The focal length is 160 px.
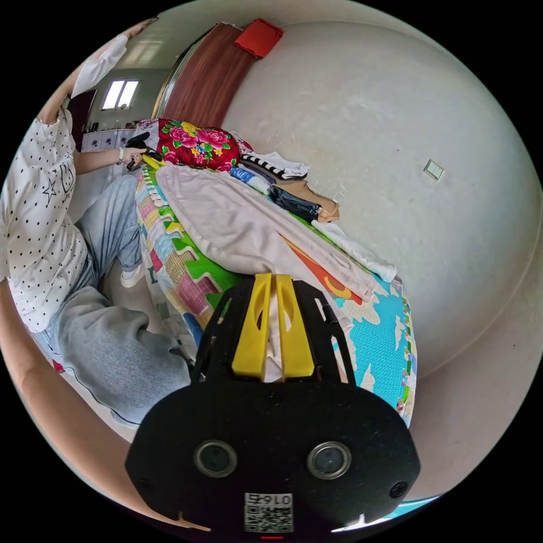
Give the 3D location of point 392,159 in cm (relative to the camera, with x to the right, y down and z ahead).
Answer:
(87.5, -86.3, 79.0)

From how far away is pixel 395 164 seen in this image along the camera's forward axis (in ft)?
2.63

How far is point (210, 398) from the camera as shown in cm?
4.3

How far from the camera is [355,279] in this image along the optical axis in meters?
0.57

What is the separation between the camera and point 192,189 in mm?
612

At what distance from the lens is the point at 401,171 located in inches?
31.25

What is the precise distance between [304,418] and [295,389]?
11 mm

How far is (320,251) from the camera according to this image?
0.62m

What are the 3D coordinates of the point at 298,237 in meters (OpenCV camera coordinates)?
(0.100, -0.162, 0.653)

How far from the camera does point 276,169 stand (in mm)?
996

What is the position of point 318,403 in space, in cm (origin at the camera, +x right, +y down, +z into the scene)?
(1.5, 4.3, 4.3)

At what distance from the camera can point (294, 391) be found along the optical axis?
47 mm

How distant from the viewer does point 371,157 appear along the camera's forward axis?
87.4cm
